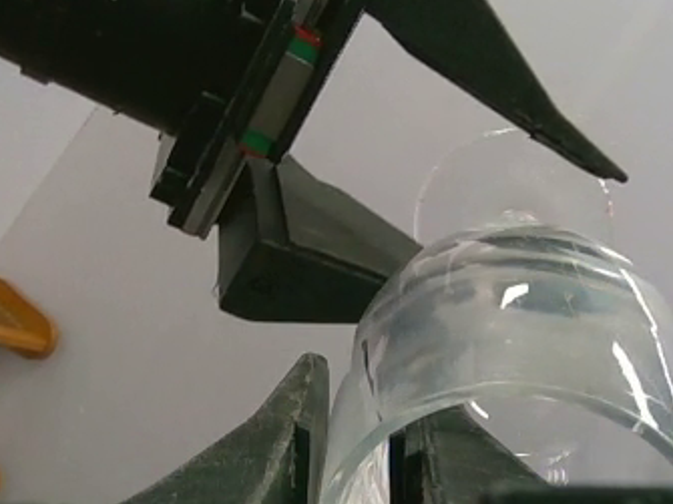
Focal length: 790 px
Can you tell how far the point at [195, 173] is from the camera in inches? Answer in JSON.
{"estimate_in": 7.5}

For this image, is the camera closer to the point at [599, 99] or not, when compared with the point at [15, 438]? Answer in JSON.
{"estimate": true}

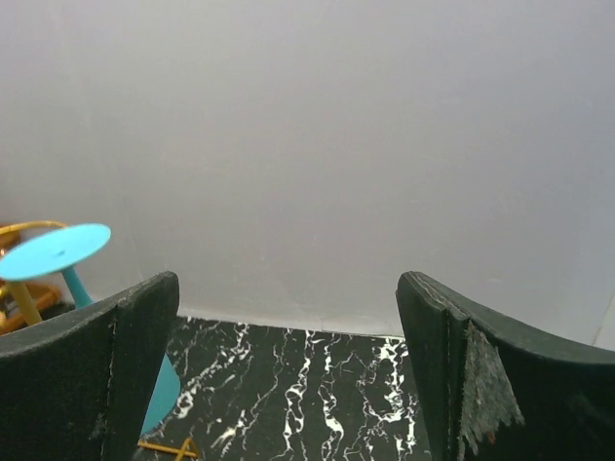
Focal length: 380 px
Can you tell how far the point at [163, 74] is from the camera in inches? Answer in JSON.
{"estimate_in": 21.8}

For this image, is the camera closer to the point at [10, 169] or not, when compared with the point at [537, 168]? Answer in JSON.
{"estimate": false}

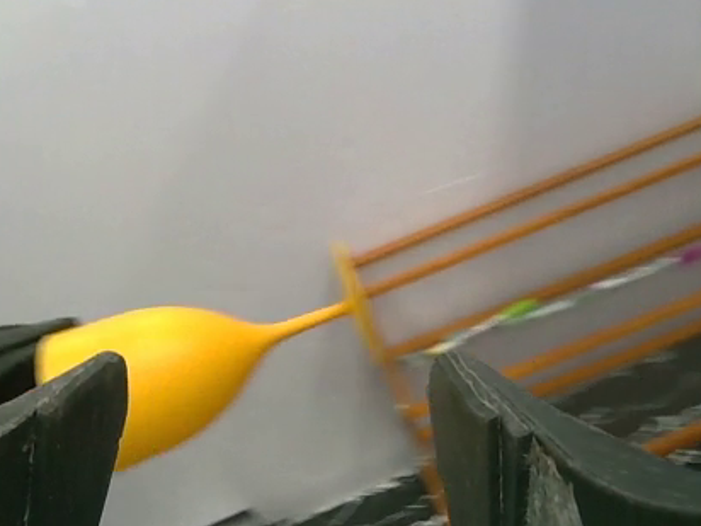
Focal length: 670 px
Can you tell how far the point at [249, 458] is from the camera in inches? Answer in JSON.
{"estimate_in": 34.7}

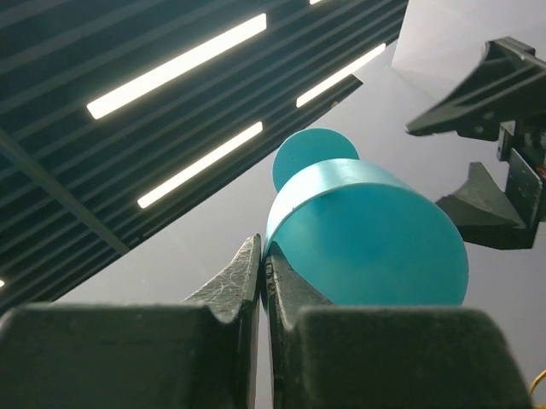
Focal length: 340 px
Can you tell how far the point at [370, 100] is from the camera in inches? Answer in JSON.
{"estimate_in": 37.9}

